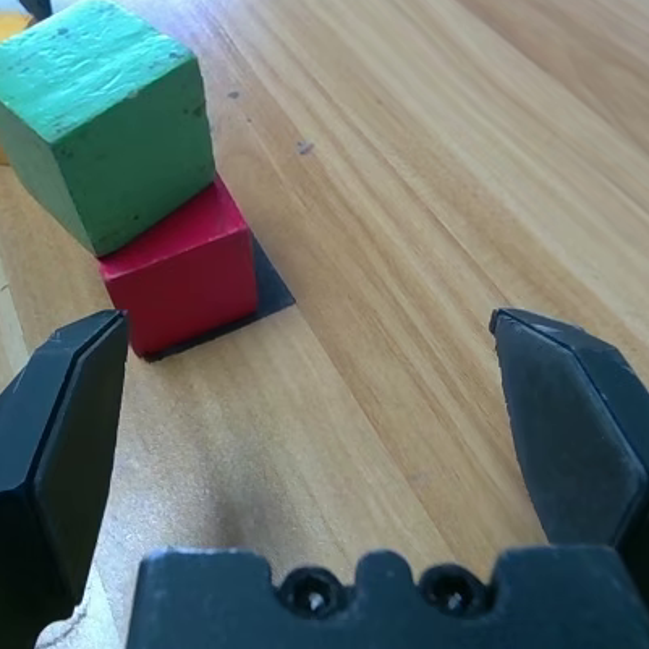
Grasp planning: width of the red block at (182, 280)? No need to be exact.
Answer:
4 cm
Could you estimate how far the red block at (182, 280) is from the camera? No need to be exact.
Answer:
17 cm
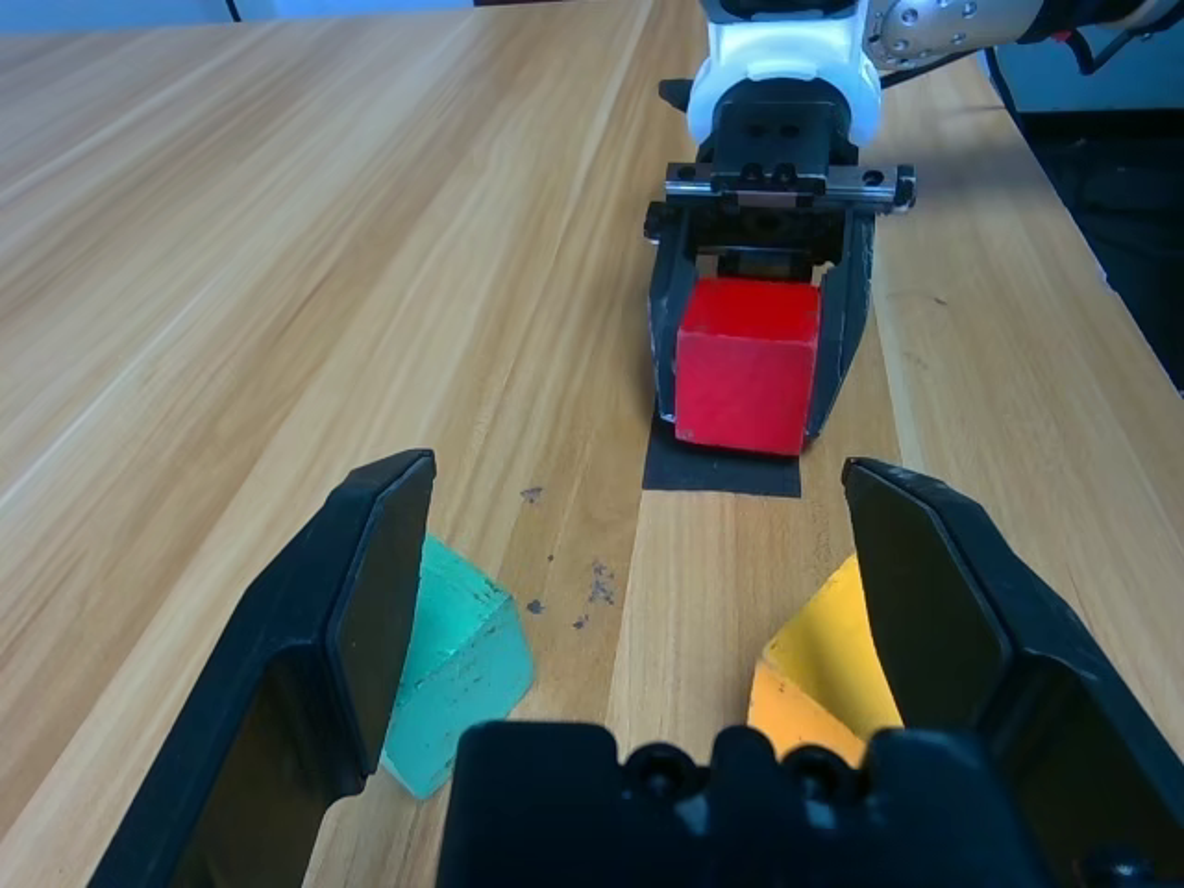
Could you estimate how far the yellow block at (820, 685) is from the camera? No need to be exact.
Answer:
14 cm
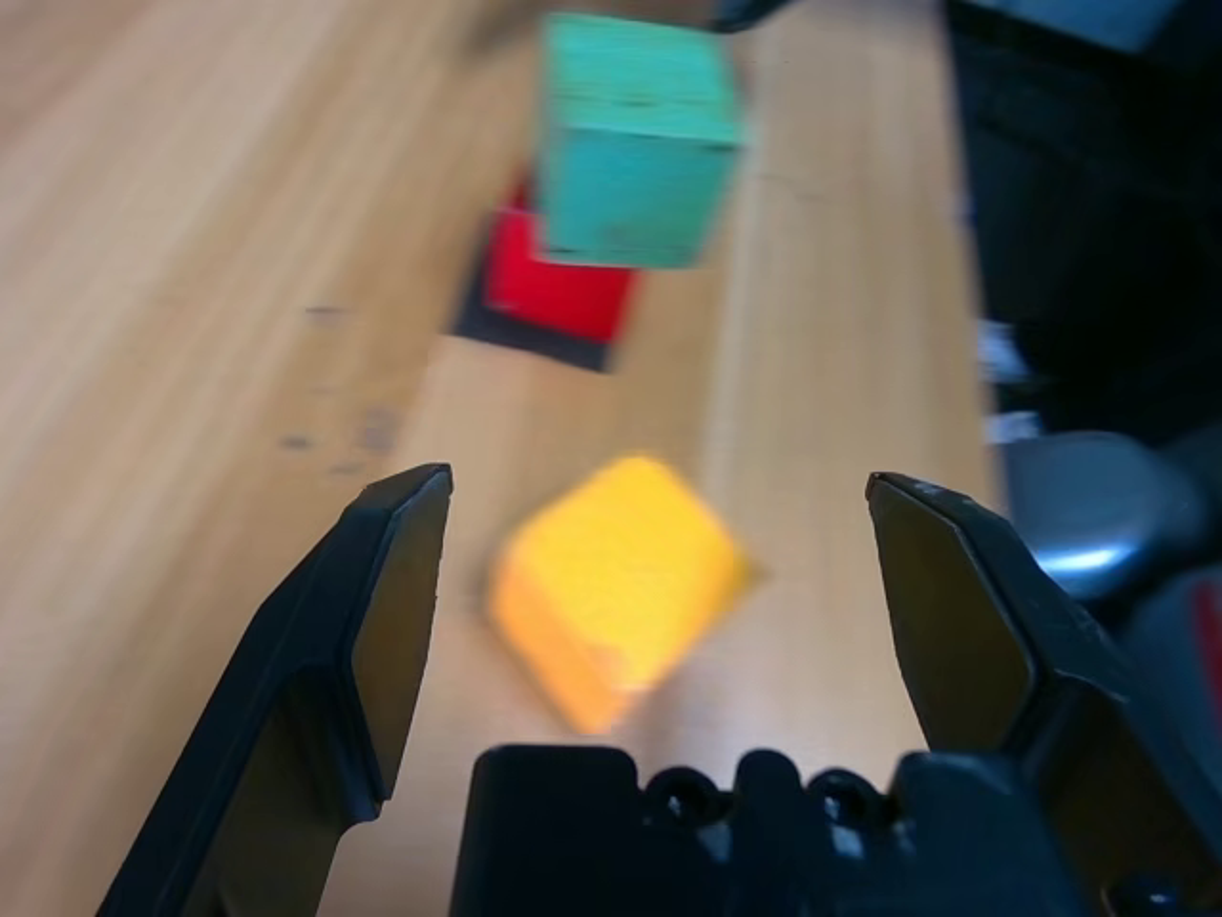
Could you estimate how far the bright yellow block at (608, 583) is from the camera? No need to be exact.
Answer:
14 cm
